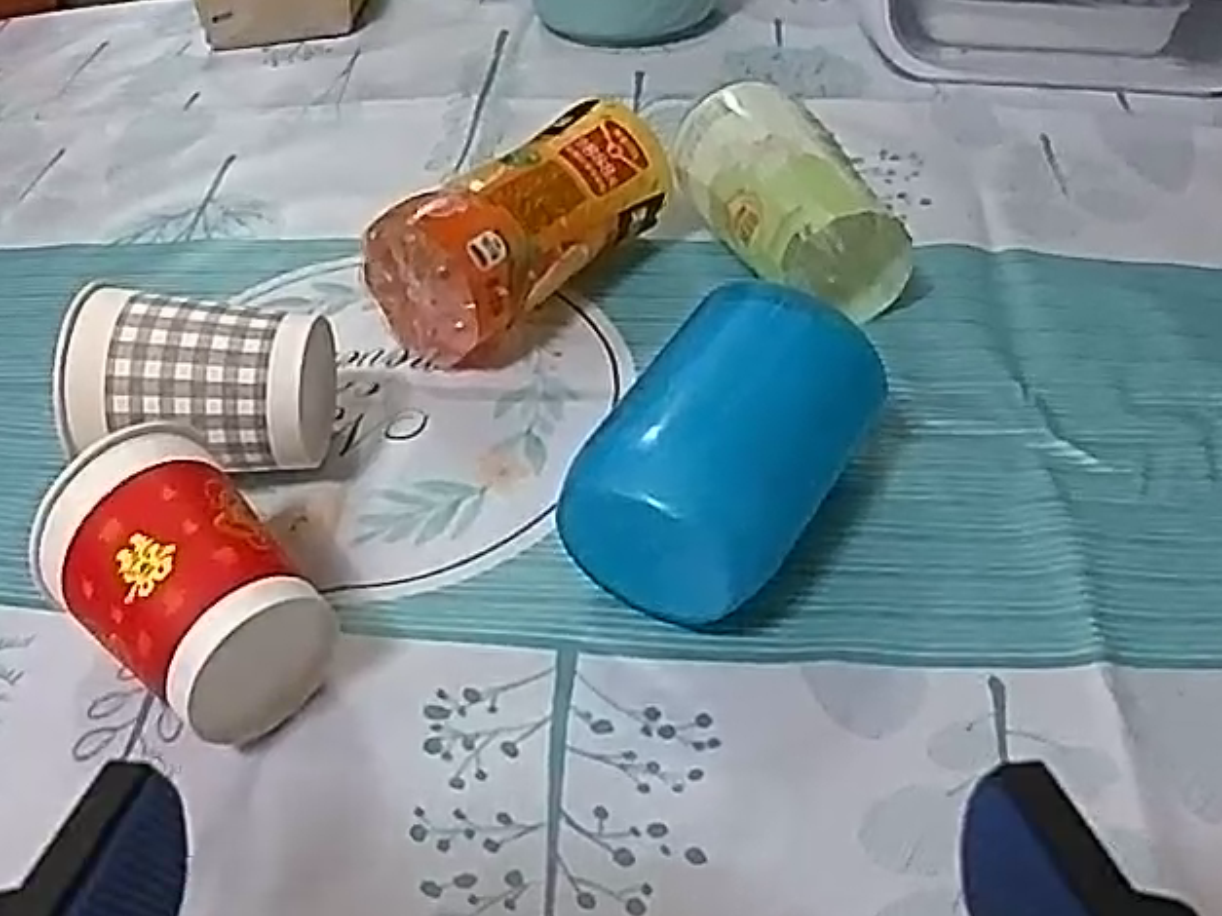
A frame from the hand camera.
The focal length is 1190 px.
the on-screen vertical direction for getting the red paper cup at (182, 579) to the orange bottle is up
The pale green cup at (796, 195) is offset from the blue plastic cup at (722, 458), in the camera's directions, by 2 inches to the right, 4 inches up and 4 inches forward.
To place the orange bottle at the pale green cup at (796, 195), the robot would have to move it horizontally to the right in the image.
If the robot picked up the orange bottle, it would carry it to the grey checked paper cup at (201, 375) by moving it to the left in the frame.
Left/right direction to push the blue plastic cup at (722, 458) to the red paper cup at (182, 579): left.
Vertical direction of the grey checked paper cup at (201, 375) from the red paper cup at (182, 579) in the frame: up
